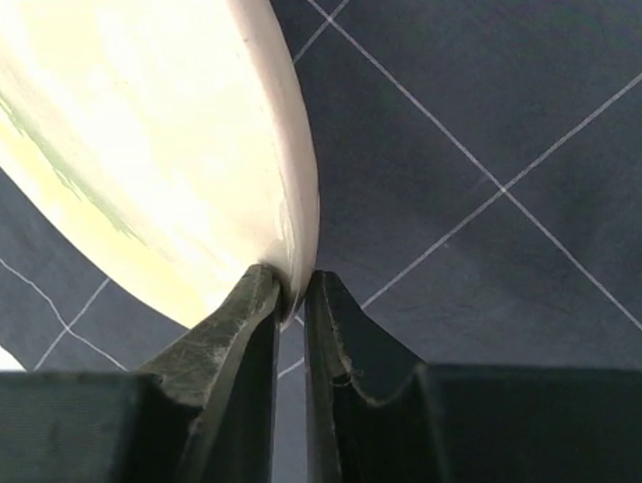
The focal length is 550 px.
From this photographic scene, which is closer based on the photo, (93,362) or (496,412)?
(496,412)

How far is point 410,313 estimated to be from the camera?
0.229 meters

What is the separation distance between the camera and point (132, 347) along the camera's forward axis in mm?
266

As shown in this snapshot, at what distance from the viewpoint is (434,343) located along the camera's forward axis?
231 millimetres

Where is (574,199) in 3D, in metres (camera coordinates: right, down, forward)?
(0.091, -0.015, 0.197)

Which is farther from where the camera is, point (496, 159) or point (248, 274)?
point (496, 159)

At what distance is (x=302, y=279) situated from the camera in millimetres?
135

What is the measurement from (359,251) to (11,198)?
0.166m

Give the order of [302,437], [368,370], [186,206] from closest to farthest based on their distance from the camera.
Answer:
[368,370], [186,206], [302,437]

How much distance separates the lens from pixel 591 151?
0.190 m

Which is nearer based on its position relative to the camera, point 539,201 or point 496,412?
point 496,412

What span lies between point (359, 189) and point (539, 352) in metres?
0.097

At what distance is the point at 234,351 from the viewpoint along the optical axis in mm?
85

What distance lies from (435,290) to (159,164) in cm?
12.3

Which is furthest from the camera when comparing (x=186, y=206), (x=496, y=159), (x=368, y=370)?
(x=496, y=159)

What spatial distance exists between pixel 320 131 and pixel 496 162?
6.6 cm

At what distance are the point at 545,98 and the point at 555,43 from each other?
18mm

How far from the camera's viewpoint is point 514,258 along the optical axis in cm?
21.0

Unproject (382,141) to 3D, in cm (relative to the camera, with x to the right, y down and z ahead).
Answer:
(2.3, -3.8, 20.5)

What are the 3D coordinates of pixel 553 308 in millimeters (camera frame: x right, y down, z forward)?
(90, 26, 215)

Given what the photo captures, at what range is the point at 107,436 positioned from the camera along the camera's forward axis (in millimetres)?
30

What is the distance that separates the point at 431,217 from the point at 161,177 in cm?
10.6

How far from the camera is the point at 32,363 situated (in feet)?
0.937
